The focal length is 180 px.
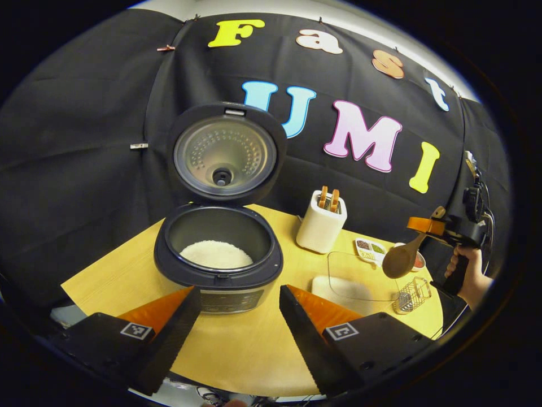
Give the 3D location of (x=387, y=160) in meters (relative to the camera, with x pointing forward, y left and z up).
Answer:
(0.697, -0.559, 0.226)

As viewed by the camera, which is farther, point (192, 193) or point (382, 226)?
point (382, 226)

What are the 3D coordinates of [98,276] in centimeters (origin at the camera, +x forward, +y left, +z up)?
(23.7, 38.7, -19.6)

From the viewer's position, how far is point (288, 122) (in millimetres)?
714

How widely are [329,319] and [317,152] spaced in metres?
0.760

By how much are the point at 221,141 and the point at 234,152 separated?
0.128ft

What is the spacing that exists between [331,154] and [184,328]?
2.653 ft

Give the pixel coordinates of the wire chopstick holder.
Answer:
(410,294)

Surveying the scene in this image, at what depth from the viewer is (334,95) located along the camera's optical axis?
62.9 centimetres

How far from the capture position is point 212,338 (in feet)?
0.729

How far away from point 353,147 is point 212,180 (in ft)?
2.119

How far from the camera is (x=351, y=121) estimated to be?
0.664 m

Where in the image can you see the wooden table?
(237, 350)

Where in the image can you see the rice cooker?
(217, 266)

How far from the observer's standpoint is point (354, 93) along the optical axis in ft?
1.973

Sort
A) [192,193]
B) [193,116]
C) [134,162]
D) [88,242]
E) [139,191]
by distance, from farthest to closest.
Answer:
[139,191] > [134,162] > [88,242] > [192,193] > [193,116]

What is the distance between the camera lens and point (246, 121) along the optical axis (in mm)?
272

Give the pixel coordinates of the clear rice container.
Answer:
(357,276)

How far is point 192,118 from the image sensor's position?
0.809 ft

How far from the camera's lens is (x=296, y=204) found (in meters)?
0.845

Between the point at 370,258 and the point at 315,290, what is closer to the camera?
the point at 315,290
